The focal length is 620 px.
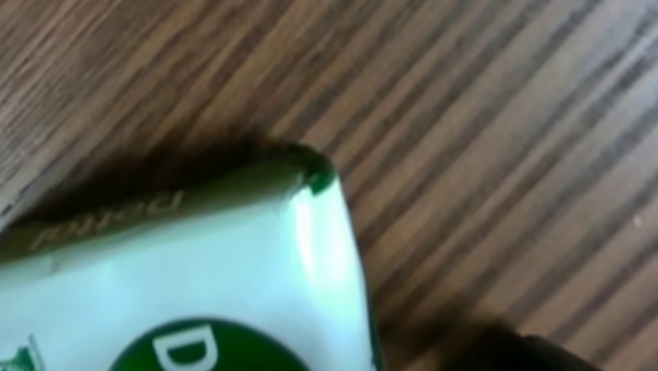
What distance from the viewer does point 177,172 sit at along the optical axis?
0.093m

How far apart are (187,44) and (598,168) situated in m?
0.063

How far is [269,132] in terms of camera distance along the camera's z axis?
0.304ft

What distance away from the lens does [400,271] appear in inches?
3.94

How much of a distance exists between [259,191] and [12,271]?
0.101ft

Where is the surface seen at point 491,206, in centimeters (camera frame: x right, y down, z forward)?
(2.4, 0.3, 9.8)

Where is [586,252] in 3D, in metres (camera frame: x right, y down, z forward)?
(0.039, 0.010, 0.101)

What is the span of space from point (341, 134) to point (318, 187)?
24 mm

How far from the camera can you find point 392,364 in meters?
0.104

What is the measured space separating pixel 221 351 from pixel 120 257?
1.6 centimetres

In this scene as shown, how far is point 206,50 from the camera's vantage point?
89 millimetres

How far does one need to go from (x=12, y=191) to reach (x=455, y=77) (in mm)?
70

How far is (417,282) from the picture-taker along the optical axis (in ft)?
0.330

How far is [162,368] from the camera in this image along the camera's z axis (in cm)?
7.2

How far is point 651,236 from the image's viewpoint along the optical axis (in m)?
0.101

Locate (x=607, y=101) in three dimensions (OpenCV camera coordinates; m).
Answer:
(0.040, -0.012, 0.095)

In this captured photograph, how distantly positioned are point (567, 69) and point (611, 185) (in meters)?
0.019

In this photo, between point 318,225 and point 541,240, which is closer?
point 318,225

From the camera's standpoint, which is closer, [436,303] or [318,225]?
[318,225]

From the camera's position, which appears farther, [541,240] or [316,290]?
[541,240]

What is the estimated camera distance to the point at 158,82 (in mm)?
89
